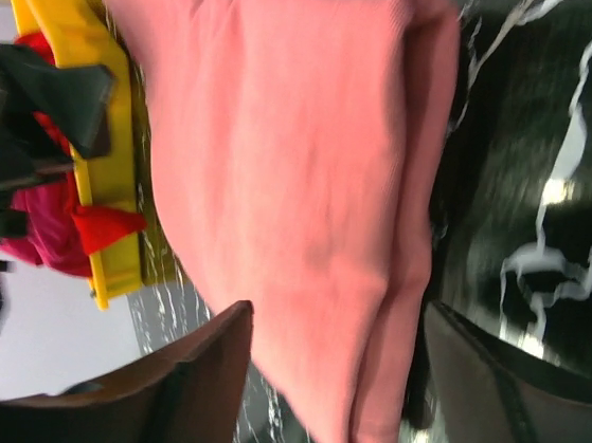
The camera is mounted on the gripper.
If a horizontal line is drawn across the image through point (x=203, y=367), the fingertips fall above it.
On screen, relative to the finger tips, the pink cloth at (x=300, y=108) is higher.
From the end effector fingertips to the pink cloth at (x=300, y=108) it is 71mm.
